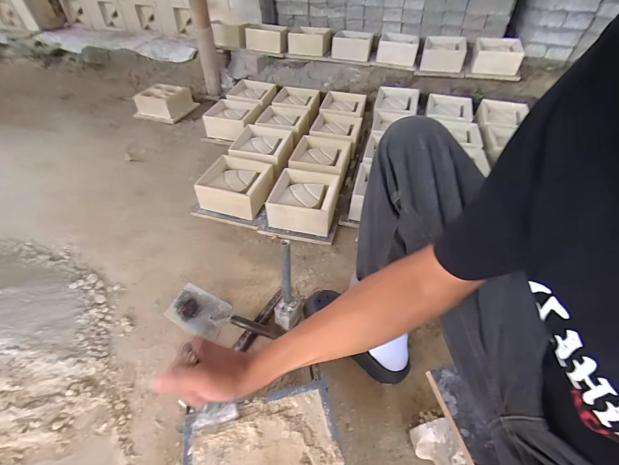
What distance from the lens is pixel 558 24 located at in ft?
5.122

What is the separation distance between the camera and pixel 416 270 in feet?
1.119

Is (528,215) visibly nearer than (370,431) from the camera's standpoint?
Yes

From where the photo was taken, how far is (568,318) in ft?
0.727

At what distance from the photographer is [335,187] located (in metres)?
0.996

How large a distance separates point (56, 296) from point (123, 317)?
17.0cm

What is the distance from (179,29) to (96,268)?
1787 millimetres

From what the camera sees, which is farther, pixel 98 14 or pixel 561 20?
pixel 98 14

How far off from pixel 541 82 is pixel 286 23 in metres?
1.495

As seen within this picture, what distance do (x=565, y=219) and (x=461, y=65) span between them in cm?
184.5

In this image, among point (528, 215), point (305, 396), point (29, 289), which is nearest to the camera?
point (528, 215)

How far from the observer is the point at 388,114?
4.786ft

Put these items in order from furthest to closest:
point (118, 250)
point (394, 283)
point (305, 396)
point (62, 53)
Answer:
1. point (62, 53)
2. point (118, 250)
3. point (305, 396)
4. point (394, 283)

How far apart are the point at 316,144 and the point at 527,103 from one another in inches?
47.94

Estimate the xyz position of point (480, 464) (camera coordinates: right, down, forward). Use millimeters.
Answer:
(242, 329, 417)

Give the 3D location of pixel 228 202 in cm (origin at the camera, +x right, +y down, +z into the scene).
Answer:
(-26.1, -9.7, 94.8)

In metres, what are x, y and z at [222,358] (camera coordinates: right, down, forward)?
(-0.101, 0.147, 0.342)

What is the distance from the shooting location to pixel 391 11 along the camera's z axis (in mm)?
1923

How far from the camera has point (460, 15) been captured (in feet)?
6.029

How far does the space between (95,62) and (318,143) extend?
1572mm

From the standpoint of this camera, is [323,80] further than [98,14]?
No

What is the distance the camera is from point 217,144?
1.342 m

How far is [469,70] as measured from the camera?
1.683 metres
